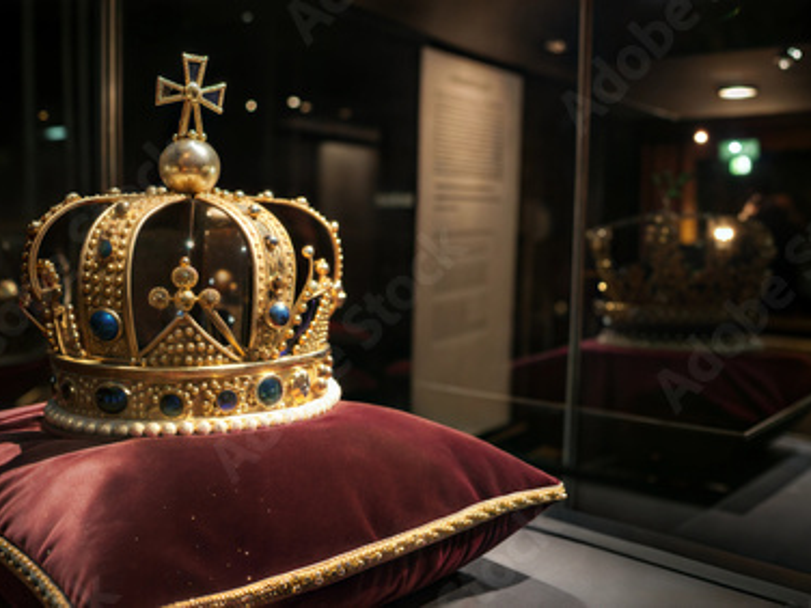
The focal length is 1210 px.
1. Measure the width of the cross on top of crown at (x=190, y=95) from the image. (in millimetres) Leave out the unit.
50
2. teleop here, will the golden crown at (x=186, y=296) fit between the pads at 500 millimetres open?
yes
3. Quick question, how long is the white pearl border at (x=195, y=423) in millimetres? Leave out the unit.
191
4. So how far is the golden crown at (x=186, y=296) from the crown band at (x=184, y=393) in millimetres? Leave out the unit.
64
